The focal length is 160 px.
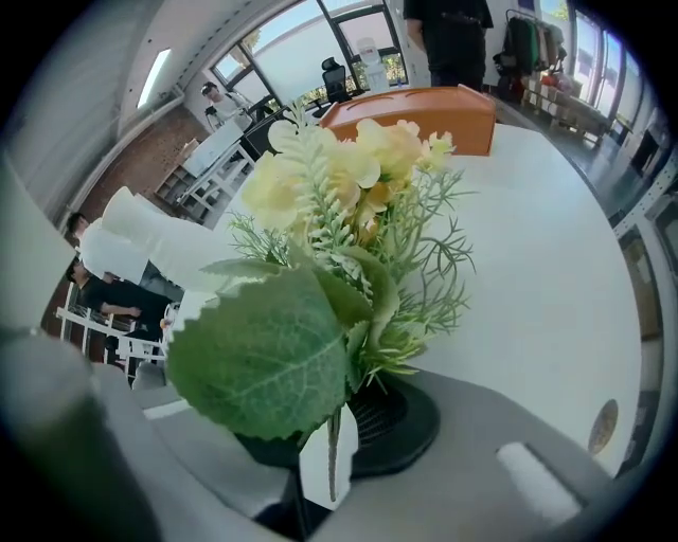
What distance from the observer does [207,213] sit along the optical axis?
2.959m

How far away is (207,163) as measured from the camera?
1.163 meters
